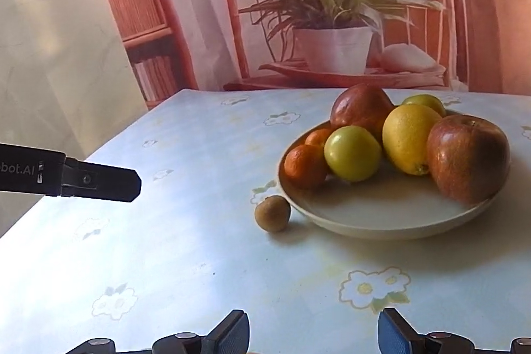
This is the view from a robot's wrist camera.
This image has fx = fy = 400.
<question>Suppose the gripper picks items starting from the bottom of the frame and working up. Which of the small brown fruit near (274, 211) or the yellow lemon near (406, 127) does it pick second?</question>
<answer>The yellow lemon.</answer>
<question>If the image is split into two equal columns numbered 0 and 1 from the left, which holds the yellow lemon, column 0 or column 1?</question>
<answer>Column 1.</answer>
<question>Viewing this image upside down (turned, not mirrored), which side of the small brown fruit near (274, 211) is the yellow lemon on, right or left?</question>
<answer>Left.</answer>
